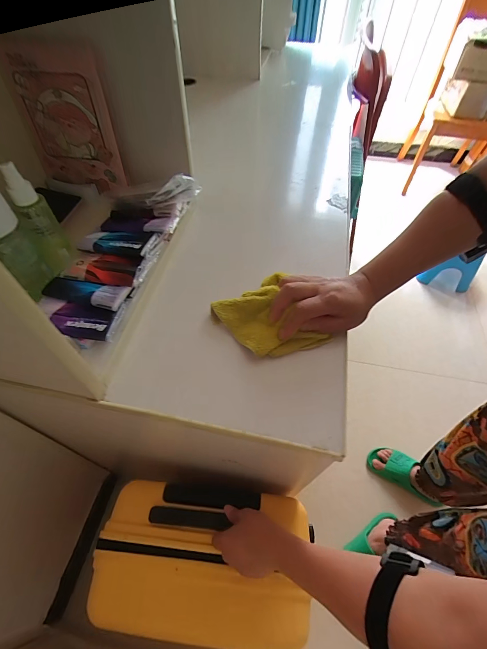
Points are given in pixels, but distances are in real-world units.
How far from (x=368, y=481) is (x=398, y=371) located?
478 millimetres

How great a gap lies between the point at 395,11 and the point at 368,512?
260.4 cm

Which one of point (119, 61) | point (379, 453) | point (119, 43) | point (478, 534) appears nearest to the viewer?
point (119, 43)

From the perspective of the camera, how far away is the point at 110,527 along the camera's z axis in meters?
0.493

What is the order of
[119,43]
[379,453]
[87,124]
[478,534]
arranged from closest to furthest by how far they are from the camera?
[119,43] → [87,124] → [478,534] → [379,453]

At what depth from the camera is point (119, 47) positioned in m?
0.351

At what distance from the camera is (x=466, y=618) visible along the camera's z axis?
0.232 metres

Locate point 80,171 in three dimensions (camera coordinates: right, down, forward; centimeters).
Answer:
(-27.7, -25.8, 52.3)

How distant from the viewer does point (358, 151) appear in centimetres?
100.0

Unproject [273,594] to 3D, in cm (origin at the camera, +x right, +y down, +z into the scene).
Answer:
(4.6, 41.6, 45.4)

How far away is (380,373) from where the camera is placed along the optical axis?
130.3 centimetres

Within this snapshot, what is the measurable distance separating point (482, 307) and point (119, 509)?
180.9 centimetres

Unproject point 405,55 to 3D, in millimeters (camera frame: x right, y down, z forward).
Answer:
(973, -1617, 1944)

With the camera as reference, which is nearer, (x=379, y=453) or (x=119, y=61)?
(x=119, y=61)

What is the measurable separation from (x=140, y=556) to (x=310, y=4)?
7.792 feet

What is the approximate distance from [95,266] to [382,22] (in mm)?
2388

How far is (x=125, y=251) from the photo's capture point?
0.433m

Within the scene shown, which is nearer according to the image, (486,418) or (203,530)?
(203,530)

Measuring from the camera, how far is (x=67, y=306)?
15.07 inches

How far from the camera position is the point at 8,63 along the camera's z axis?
42.7 centimetres

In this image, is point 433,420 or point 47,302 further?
point 433,420

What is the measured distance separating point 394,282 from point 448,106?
1.931 m

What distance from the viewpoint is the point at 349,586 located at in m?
0.298
